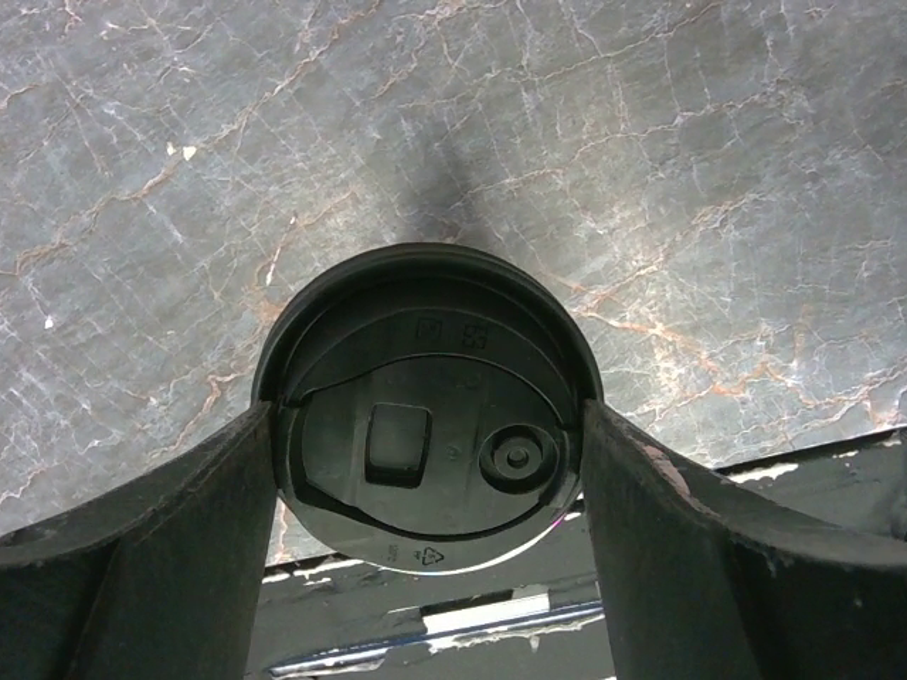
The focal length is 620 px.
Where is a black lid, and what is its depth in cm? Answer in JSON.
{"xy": [430, 374], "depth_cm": 13.7}
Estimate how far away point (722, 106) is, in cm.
23.1
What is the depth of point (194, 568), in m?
0.093
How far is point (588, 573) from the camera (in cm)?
31.9
